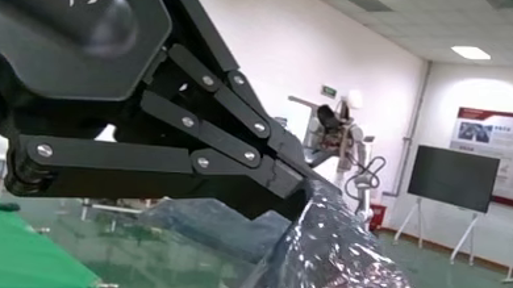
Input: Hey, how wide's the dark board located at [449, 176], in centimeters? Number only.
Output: 88.2
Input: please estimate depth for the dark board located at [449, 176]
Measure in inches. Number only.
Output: 343.0
